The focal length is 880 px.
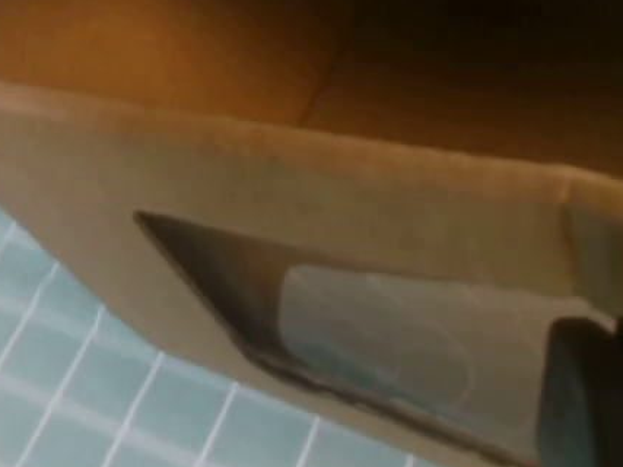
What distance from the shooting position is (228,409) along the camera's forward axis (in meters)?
0.435

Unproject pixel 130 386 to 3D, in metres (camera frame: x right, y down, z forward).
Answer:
(-0.095, 0.080, 0.462)

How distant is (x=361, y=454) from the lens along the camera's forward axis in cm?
40.1

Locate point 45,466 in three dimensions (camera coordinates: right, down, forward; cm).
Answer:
(-13.6, 12.0, 45.3)

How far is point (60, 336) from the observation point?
19.46 inches

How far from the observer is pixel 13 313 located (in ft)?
1.691

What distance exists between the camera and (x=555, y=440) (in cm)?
11.4

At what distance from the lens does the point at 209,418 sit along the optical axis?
436mm

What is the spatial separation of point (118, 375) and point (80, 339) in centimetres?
3.8

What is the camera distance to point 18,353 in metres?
0.498

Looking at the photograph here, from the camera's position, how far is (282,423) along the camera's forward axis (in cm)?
42.1

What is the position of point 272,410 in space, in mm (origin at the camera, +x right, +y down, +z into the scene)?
(-19, 85, 426)

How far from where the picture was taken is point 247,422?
428mm

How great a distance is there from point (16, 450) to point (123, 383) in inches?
2.61

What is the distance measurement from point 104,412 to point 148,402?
0.084 ft

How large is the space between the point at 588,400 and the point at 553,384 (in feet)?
0.066
